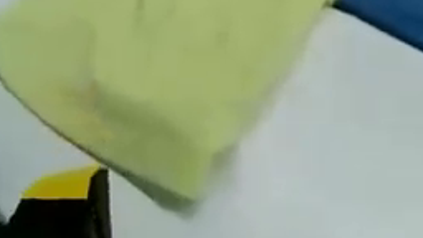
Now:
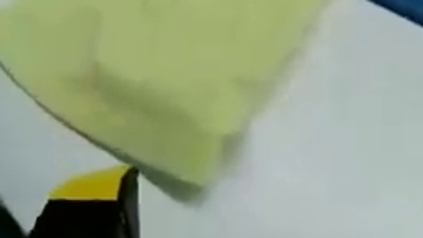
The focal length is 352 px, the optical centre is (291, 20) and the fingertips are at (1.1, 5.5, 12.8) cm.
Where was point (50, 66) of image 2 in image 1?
[43, 76]
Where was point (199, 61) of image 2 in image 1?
[192, 77]
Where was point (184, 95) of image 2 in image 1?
[177, 110]
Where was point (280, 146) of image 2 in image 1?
[270, 162]
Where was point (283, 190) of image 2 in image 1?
[273, 205]
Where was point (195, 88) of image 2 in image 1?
[188, 103]
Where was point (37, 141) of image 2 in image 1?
[31, 150]
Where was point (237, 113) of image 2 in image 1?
[229, 129]
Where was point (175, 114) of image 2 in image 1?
[168, 129]
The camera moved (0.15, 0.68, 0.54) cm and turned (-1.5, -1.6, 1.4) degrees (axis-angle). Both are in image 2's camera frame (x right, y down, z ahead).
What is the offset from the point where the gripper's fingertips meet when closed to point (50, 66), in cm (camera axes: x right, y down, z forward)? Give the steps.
In image 1: (43, 76)
Lens distortion: too large to triangulate
Depth ~ 22.4 cm
Right of the camera ~ -18.7 cm
Down from the camera ~ 3.6 cm
From the fingertips = (right, down, depth) - fingertips = (-18.7, 3.6, 22.4) - (1.1, 5.5, 12.8) = (-19.8, -1.9, 9.6) cm
Between the fingers? no
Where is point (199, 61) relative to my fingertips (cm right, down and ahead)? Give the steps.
In image 1: (192, 77)
Lens distortion: small
Without the rotation = (192, 77) rotated by (1.5, 1.6, -1.4) degrees = (204, 69)
Disparity in y = 69 - 61 = 8 px, too small to triangulate
Depth ~ 23.1 cm
Right of the camera ~ -6.3 cm
Down from the camera ~ 2.8 cm
From the fingertips = (right, down, depth) - fingertips = (-6.3, 2.8, 23.1) - (1.1, 5.5, 12.8) = (-7.4, -2.7, 10.3) cm
Between the fingers? no
